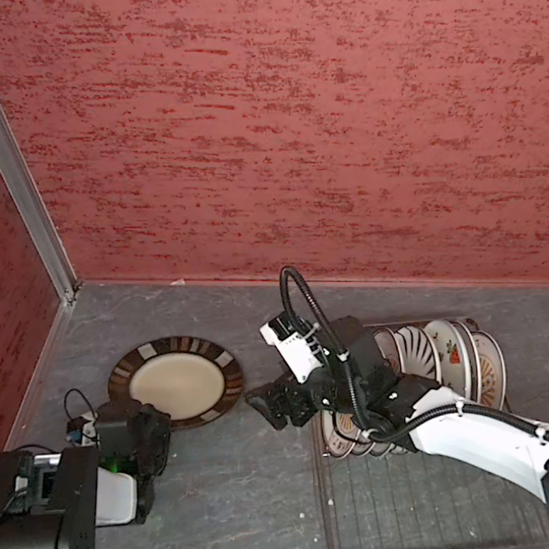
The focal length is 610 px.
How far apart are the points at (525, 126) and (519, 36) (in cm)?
15.7
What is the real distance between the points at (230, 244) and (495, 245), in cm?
52.7
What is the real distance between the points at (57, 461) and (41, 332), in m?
0.72
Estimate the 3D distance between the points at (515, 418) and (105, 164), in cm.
83.8
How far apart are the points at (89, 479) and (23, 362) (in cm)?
68.3
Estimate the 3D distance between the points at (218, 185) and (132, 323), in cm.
32.3
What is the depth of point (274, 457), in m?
1.00
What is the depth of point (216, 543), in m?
0.90
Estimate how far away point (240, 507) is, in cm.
93.8
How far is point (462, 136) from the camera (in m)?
1.01
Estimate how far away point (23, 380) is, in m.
1.12
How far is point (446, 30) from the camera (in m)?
0.88
